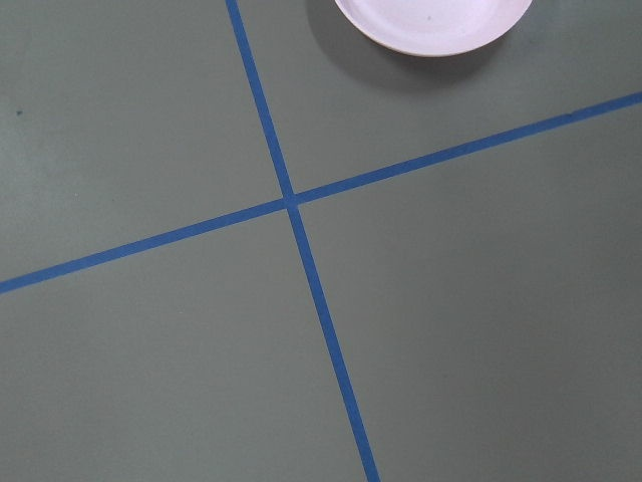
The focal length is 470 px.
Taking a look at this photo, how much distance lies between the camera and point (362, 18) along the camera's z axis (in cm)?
43.2

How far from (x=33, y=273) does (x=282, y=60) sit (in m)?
0.297

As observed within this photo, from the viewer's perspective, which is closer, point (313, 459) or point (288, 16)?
point (313, 459)

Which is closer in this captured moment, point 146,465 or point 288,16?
point 146,465

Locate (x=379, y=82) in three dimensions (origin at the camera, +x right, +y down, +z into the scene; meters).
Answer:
(0.055, -0.149, 0.433)

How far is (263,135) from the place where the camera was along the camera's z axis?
1.404ft

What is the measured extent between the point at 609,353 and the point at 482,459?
0.143m

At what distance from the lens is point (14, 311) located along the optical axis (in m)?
0.409

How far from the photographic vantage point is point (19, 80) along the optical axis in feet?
1.433

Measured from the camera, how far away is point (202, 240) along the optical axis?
1.366ft

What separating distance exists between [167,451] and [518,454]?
0.972 ft

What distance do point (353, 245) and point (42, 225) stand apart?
28.1 centimetres

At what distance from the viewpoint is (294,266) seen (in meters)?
0.413

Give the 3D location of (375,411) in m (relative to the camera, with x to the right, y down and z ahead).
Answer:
(0.046, 0.143, 0.396)

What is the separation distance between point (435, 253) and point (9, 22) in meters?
0.460

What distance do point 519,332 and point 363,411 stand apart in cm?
15.0

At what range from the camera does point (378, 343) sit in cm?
40.4

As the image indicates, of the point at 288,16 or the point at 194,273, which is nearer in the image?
the point at 194,273

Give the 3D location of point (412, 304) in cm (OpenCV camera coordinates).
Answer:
(8.0, 5.4, 40.8)

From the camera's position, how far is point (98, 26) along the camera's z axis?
0.443 metres

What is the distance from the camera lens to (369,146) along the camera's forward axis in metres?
0.426
